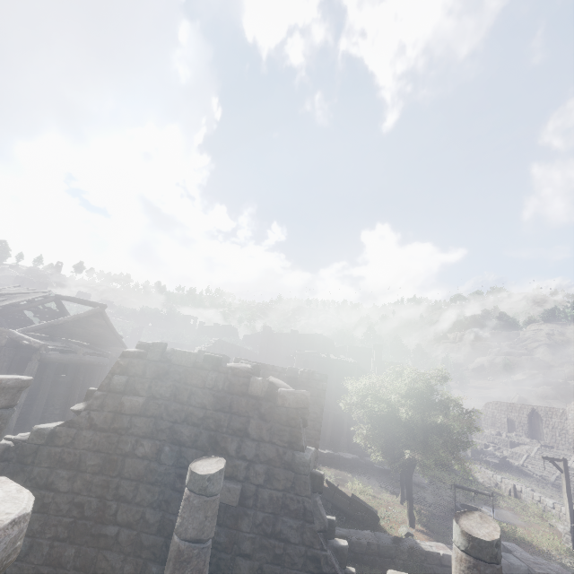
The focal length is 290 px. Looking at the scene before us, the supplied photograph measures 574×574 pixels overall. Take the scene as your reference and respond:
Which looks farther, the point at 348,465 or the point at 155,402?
the point at 348,465

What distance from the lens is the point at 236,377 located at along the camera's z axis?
6.75 m

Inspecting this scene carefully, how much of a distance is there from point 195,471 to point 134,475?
3.54 metres

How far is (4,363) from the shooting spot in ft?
48.2

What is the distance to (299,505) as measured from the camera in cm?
594

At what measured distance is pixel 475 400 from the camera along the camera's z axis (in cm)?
7656

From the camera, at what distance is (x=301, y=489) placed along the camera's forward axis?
6.02 meters

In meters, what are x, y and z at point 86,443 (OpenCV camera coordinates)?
(-4.50, 3.52, 6.45)

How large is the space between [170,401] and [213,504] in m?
3.38

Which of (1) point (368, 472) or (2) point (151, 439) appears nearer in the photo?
(2) point (151, 439)

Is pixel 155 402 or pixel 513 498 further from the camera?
pixel 513 498

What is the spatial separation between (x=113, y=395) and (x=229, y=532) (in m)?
3.90

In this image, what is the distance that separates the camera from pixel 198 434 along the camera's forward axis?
6.43 m

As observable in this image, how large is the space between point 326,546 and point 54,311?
26.0 m

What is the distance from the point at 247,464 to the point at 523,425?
50.6 metres

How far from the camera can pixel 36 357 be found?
1454 centimetres

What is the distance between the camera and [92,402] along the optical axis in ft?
22.0

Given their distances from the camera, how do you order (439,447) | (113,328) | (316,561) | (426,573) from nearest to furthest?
(316,561) → (426,573) → (439,447) → (113,328)

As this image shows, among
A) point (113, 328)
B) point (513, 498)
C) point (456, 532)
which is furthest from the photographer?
point (513, 498)

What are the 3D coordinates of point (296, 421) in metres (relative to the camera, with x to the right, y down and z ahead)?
(0.21, 3.01, 6.39)

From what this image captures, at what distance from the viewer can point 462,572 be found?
353 centimetres

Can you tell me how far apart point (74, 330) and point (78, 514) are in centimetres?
1594

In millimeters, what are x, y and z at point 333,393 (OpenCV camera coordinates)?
(5034, 11584, 31281)
